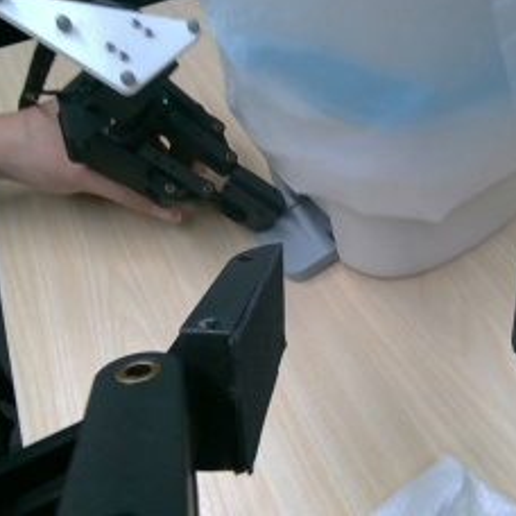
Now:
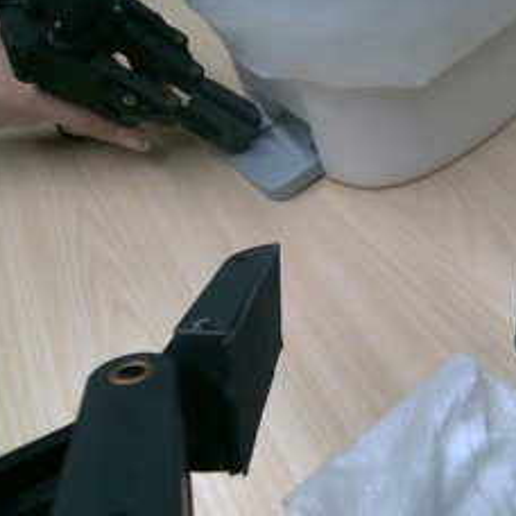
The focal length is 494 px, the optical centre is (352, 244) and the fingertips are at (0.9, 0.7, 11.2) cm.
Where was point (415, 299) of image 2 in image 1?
[413, 394]
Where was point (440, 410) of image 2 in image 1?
[430, 512]
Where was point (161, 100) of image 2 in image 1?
[197, 187]
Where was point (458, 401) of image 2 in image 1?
[445, 507]
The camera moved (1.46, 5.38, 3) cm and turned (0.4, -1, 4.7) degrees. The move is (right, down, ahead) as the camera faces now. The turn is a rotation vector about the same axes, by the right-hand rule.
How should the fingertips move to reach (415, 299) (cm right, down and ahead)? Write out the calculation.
Same point in image 1: (413, 394)
Lens distortion: small
Corrected for the turn = (413, 394) rotated by (-0.4, 1, -4.7) degrees = (434, 392)
Disparity in y = 392 - 299 = 93 px
Pixels from centre = 392 - 244 = 148 px
Depth = (focal length * move down - pixels from centre * move ahead) / disparity = (494 * 5.38 - 148 * 3) / 93 = (2657.72 - 444) / 93 = 2213.72 / 93 = 23.8 cm
Right of the camera = (x - centre x) * depth / focal length = (415 - 352) * 23.8 / 494 = 3.0 cm
Down from the camera = (y - centre y) * depth / focal length = (299 - 244) * 23.8 / 494 = 2.6 cm
Offset = (right, down, depth) - fingertips = (3.0, 2.6, 23.8) - (0.9, 0.7, 11.2) = (2.1, 1.9, 12.6) cm
Between the fingers? no
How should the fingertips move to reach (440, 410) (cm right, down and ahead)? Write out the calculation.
Same point in image 1: (430, 512)
Lens distortion: small
Corrected for the turn = (430, 512) rotated by (-0.4, 1, -4.7) degrees = (461, 510)
Disparity in y = 510 - 410 = 100 px
Pixels from centre = 510 - 244 = 266 px
Depth = (focal length * move down - pixels from centre * move ahead) / disparity = (494 * 5.38 - 266 * 3) / 100 = (2657.72 - 798) / 100 = 1859.72 / 100 = 18.6 cm
Right of the camera = (x - centre x) * depth / focal length = (440 - 352) * 18.6 / 494 = 3.3 cm
Down from the camera = (y - centre y) * depth / focal length = (410 - 244) * 18.6 / 494 = 6.3 cm
Offset = (right, down, depth) - fingertips = (3.3, 6.3, 18.6) - (0.9, 0.7, 11.2) = (2.4, 5.6, 7.4) cm
Between the fingers? no
